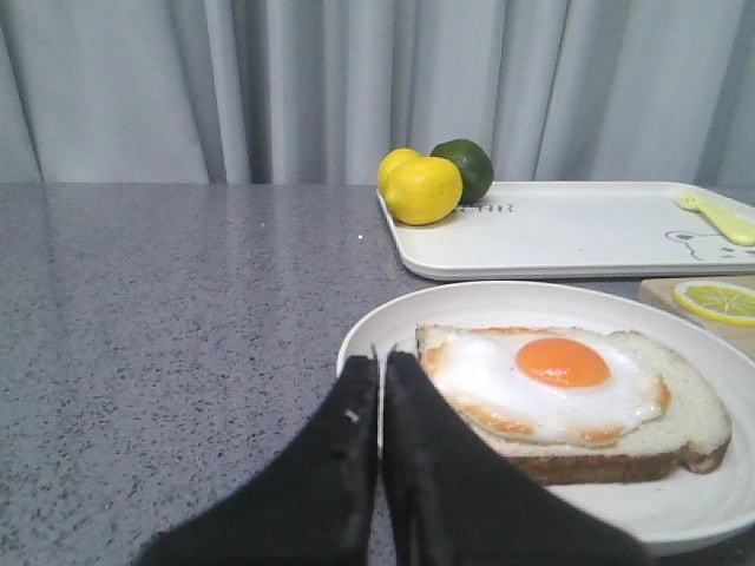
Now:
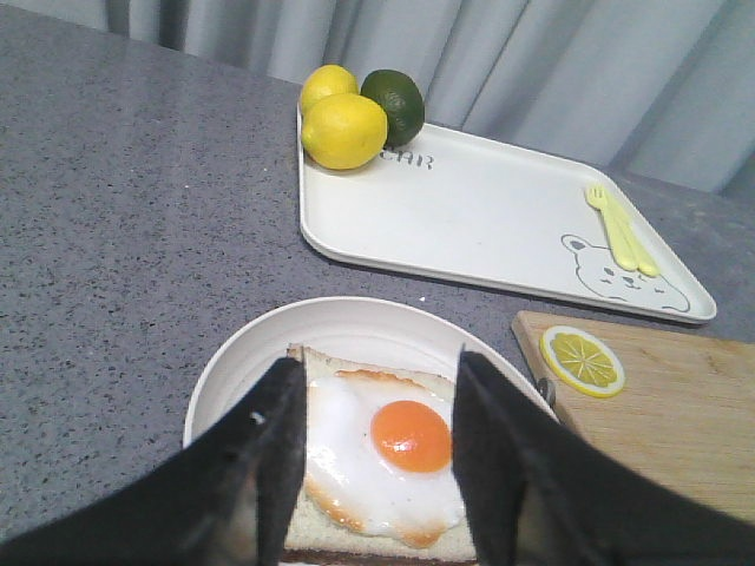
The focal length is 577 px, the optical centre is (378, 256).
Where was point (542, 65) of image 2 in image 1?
[591, 112]
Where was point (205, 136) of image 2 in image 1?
[304, 225]
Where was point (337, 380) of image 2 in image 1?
[470, 335]
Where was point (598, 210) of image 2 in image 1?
[697, 211]
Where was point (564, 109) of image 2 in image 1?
[627, 146]
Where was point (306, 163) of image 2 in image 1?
[395, 225]
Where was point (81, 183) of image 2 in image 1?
[209, 268]
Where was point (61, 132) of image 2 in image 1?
[187, 242]
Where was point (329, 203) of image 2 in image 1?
[424, 245]
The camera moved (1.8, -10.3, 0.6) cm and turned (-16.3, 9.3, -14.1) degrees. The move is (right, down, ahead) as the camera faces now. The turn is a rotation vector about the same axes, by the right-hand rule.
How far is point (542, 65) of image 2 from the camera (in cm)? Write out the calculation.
Same point in image 1: (591, 112)
Lens distortion: small
With the camera's turn undone = (591, 112) rotated by (16.3, -9.3, 14.1) degrees = (557, -15)
Parallax in y = -15 − 65 = -80 px
Pixels from centre = -15 − 256 = -271 px
Depth = (focal length × move down − pixels from centre × move ahead) / parallax = (577 × (-10.3) − (-271) × 0.6) / (-80) = (-5943.1 − (-162.6)) / (-80) = -5780.5 / (-80) = 72.3 cm
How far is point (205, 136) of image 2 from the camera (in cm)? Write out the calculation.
Same point in image 1: (304, 225)
Lens distortion: small
With the camera's turn undone = (304, 225) rotated by (16.3, -9.3, 14.1) degrees = (231, 18)
Parallax in y = 18 − 136 = -118 px
Pixels from centre = 18 − 256 = -238 px
Depth = (focal length × move down − pixels from centre × move ahead) / parallax = (577 × (-10.3) − (-238) × 0.6) / (-118) = (-5943.1 − (-142.8)) / (-118) = -5800.3 / (-118) = 49.2 cm
